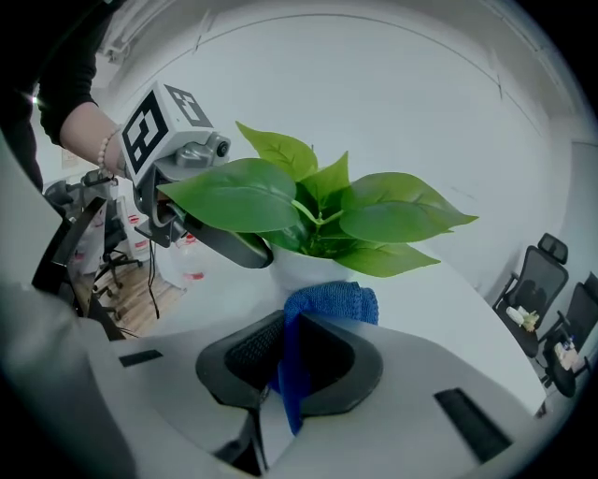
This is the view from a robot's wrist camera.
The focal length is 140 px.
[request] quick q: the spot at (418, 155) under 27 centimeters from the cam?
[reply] no
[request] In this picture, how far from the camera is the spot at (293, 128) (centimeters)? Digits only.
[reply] 64.4
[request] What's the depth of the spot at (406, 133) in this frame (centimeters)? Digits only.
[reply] 52.3
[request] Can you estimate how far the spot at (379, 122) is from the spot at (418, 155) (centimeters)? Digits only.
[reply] 27.1
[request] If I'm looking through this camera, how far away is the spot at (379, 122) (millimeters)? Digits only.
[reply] 537
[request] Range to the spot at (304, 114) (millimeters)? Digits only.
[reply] 602
